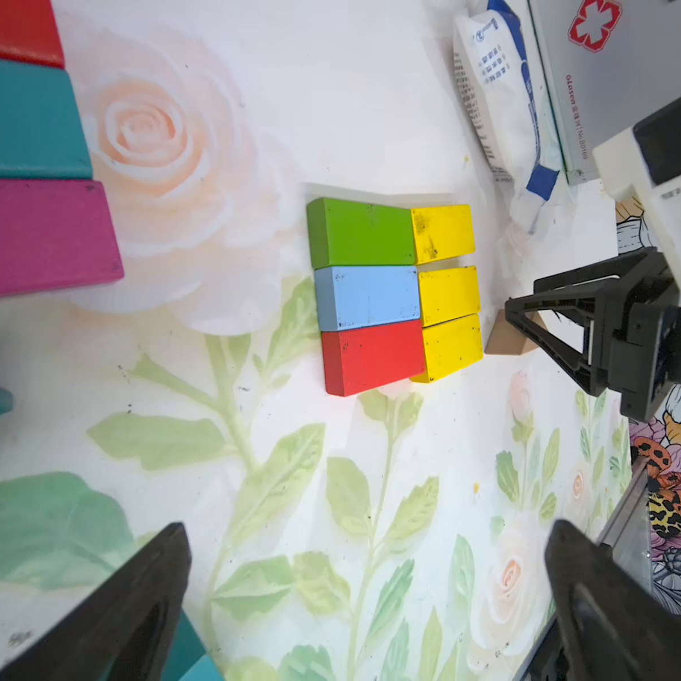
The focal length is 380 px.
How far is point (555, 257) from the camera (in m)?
0.381
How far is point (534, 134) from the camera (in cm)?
27.0
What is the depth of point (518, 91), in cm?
25.3
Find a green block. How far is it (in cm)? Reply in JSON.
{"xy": [356, 232], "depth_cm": 18.9}
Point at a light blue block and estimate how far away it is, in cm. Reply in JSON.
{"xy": [364, 296], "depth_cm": 19.2}
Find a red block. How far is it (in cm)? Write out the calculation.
Pixel: (375, 356)
Opposite edges: (369, 327), (377, 386)
Size in the image = √((377 − 369)² + (386 − 327)²) = 60 px
Real size ≈ 2.9 cm
Depth = focal length × real size ÷ size in the image = 380 × 2.9 ÷ 60 = 18.4 cm
